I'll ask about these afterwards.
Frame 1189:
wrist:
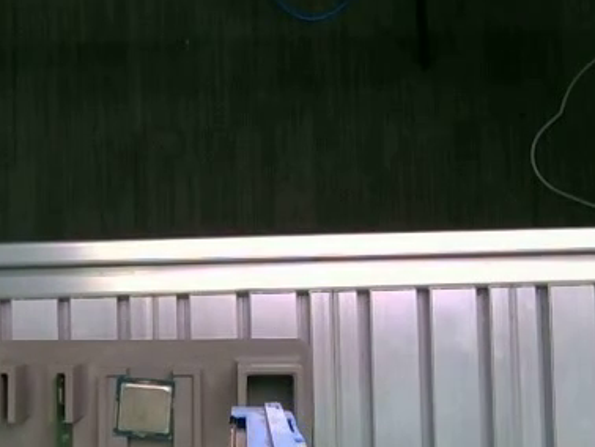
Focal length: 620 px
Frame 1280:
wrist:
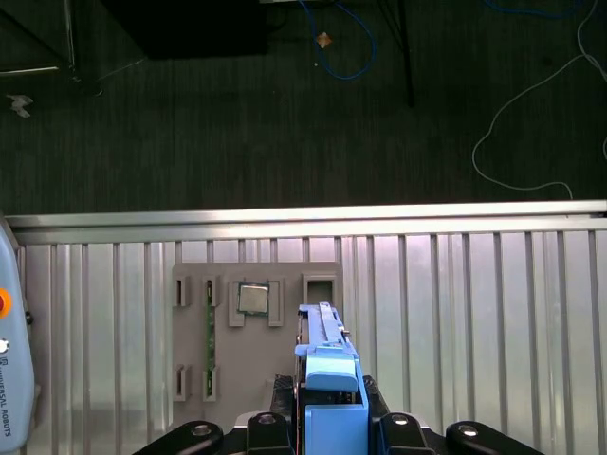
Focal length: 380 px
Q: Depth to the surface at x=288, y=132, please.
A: It's 128.6 cm away.
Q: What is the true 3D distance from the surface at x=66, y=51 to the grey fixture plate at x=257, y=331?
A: Around 134.5 cm.
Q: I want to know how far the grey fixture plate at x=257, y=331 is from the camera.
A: Roughly 45.2 cm from the viewpoint.
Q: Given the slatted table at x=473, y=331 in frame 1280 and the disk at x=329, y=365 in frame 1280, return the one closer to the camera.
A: The disk is the nearer one.
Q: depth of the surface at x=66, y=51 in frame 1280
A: The depth is 127.8 cm.
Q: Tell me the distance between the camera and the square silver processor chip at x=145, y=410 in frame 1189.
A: Roughly 37.7 cm from the viewpoint.
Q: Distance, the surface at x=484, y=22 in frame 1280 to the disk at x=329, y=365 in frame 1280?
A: Roughly 155.6 cm.
